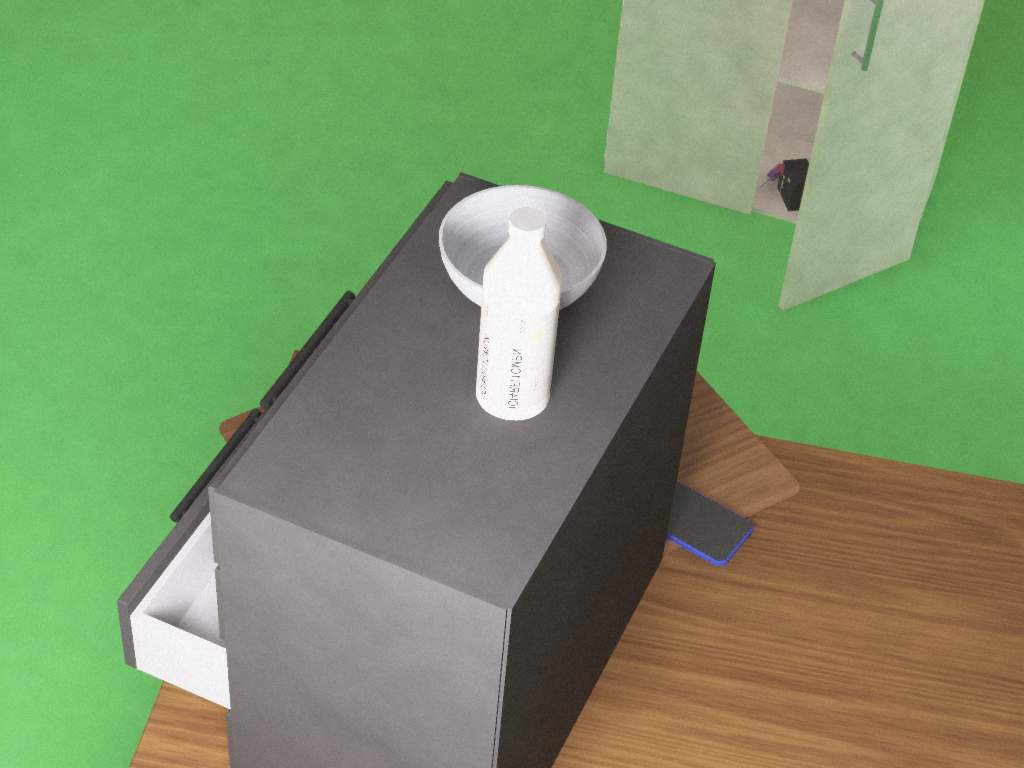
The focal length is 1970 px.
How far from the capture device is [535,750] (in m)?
1.882

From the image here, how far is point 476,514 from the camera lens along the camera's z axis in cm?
164.0

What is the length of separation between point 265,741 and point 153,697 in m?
0.965

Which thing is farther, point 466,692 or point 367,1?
point 367,1

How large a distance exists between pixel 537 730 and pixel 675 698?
25.9 centimetres

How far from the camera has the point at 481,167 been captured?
3.656m

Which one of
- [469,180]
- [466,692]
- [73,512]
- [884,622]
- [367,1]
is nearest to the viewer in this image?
[466,692]

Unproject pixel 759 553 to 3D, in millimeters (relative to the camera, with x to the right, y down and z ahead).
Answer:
(278, 191, 2214)

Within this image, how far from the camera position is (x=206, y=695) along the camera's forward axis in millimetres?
1889

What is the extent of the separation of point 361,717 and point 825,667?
0.579 meters

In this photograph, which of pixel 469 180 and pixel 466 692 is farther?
pixel 469 180

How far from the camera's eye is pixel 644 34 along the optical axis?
11.221 feet

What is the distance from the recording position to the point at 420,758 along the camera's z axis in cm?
177.5

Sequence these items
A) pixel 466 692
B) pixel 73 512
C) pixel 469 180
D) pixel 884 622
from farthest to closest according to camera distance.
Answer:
pixel 73 512 > pixel 884 622 > pixel 469 180 > pixel 466 692

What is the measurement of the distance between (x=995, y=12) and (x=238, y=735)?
9.143 ft

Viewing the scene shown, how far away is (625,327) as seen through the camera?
1.807 metres

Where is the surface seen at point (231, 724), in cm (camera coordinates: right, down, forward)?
(-27.1, 32.9, 190.0)

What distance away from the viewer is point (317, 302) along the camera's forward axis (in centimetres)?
337.8

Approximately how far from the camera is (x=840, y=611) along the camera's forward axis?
2163 mm

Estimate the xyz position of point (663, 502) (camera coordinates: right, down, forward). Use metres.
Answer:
(0.160, 0.125, 2.073)

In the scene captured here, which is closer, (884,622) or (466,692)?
(466,692)

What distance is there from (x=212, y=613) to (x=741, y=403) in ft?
4.883

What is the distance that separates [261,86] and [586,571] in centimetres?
218.2
